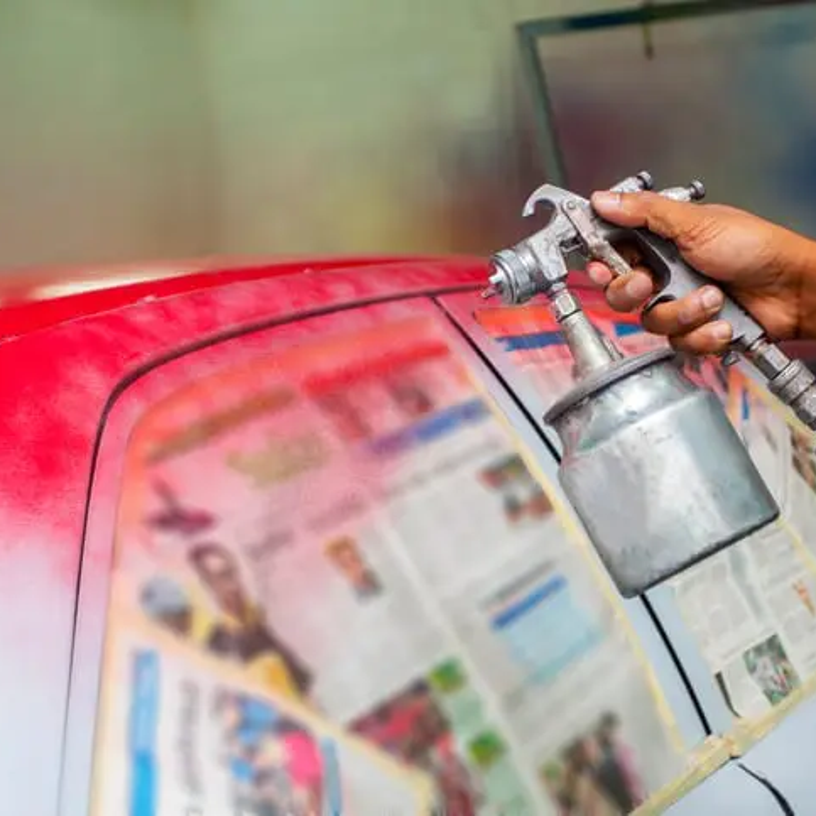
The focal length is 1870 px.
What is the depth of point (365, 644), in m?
0.984
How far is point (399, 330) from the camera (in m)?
1.143
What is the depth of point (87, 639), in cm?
85.4
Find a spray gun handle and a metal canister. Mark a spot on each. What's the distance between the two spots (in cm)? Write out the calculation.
Spray gun handle: at (686, 282), depth ≈ 109.7 cm
Metal canister: at (654, 470), depth ≈ 95.9 cm
Offset across the image ≈ 11.2 cm
Depth offset = 109.7 − 95.9 = 13.8 cm
Distance = √(offset across the image² + depth offset²) = √(11.2² + 13.8²) = 17.8 cm
